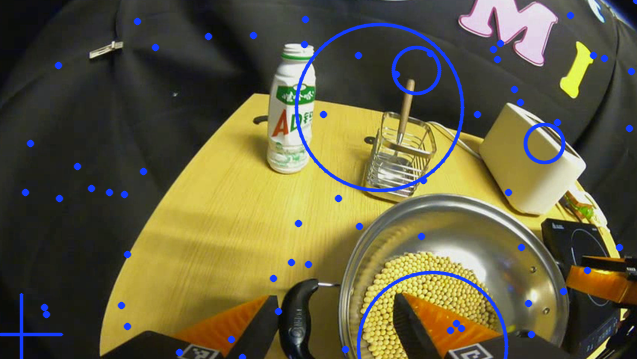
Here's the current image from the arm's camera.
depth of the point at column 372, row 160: 0.322 m
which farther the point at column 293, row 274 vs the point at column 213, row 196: The point at column 213, row 196
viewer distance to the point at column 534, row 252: 0.187 m
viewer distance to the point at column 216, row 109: 0.613 m
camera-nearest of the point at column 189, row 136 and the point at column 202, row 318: The point at column 202, row 318
